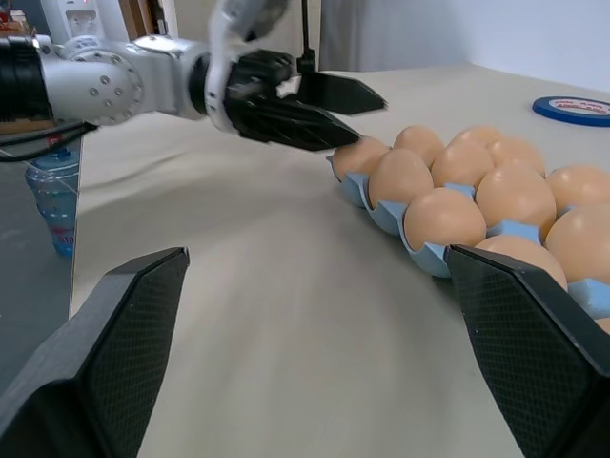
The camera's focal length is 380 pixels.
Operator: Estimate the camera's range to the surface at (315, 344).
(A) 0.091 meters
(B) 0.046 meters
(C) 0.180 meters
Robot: (C) 0.180 meters
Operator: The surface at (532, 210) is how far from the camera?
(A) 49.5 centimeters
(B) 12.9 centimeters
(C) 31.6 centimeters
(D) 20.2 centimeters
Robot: (D) 20.2 centimeters
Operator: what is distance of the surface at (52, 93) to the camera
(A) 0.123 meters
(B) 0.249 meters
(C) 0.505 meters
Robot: (B) 0.249 meters
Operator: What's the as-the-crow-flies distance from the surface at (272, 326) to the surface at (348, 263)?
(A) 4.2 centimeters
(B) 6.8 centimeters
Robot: (B) 6.8 centimeters
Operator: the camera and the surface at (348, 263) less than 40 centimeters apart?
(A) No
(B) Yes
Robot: (B) Yes
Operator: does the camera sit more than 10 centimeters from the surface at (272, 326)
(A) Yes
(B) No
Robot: (A) Yes
